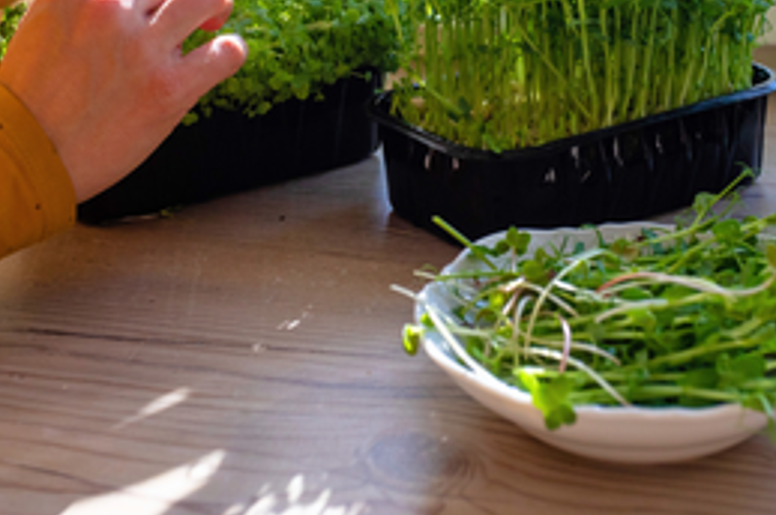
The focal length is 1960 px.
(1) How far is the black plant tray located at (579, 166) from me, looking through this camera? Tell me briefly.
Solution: Somewhere near 0.876 meters.
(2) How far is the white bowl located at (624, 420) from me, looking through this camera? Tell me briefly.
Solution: Somewhere near 0.698 meters.
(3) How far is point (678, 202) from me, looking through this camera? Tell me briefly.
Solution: Somewhere near 0.925 meters.
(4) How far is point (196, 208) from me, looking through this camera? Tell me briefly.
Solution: Somewhere near 0.952 meters.
